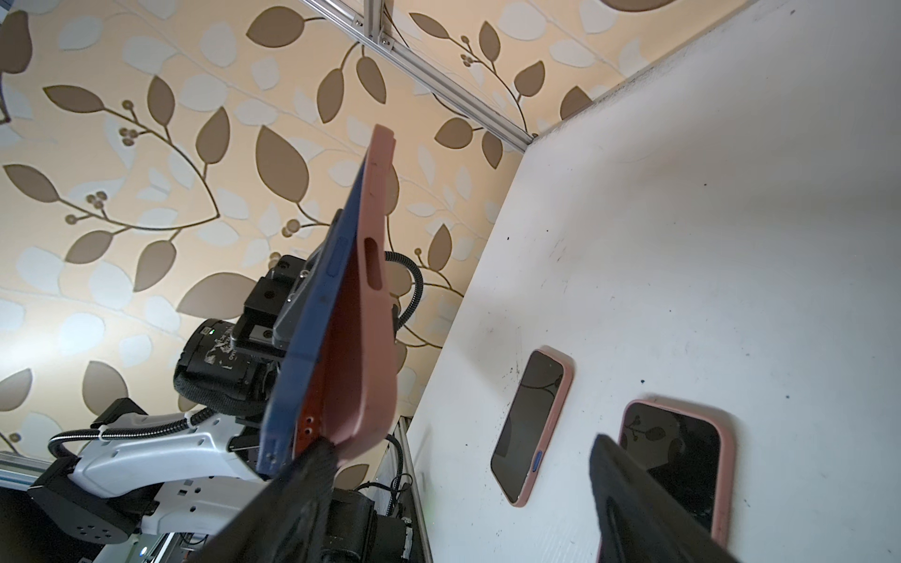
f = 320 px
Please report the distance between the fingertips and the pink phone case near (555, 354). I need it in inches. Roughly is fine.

12 inches

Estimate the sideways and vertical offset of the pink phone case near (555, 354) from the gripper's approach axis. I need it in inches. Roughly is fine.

right 5 inches, down 6 inches

